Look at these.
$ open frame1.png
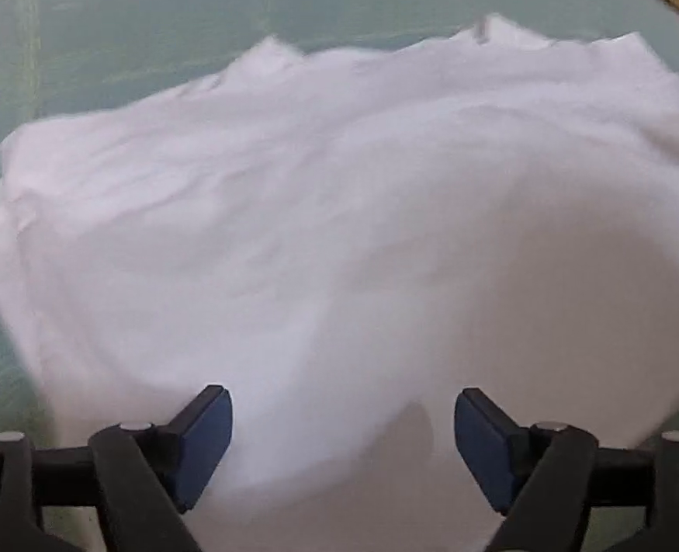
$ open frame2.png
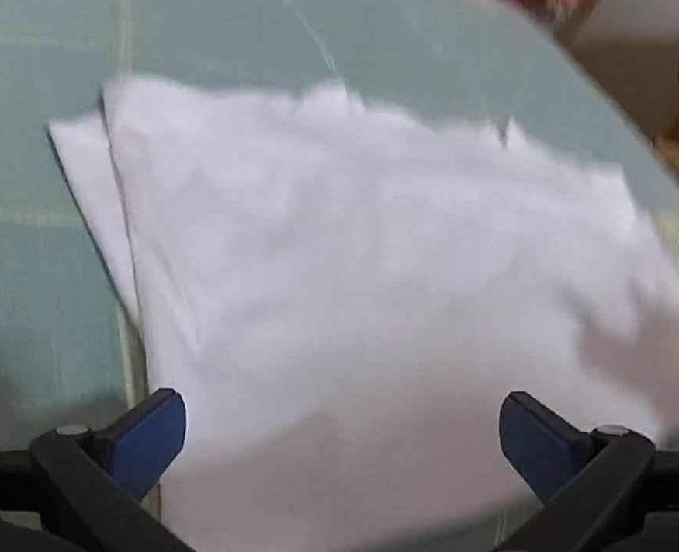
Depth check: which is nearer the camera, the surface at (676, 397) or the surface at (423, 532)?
the surface at (423, 532)

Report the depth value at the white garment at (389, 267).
approximately 0.264 metres

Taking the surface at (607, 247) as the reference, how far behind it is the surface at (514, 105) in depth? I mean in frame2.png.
approximately 0.129 metres

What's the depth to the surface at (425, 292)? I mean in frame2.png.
approximately 0.265 metres

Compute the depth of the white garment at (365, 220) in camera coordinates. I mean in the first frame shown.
approximately 0.222 metres

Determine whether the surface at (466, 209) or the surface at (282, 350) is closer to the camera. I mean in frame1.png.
the surface at (282, 350)

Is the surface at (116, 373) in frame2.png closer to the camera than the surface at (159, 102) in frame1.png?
yes

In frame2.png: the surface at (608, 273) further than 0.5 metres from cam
no

